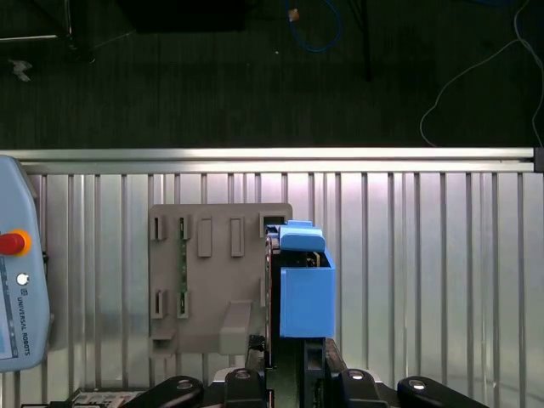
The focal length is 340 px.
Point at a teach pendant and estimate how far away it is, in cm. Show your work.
Location: (17, 290)
Edges: (25, 172), (25, 369)
Apparent span = 369 − 172 = 197 px
Physical span ≈ 26.9 cm
Distance from the camera = focal length × physical span / apparent span = 340 × 26.9 / 197 = 46.4 cm
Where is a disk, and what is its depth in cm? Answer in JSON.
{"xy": [305, 290], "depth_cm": 11.4}
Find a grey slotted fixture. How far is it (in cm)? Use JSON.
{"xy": [213, 281], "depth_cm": 48.8}
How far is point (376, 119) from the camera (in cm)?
131.5
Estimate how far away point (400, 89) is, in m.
1.319
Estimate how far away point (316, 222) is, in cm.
49.9
